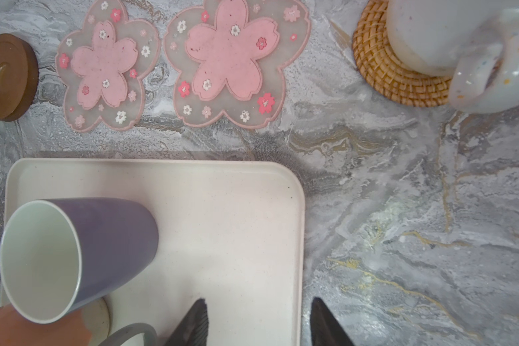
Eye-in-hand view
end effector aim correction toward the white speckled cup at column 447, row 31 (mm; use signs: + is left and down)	(-103, -102)
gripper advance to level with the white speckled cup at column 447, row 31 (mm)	78
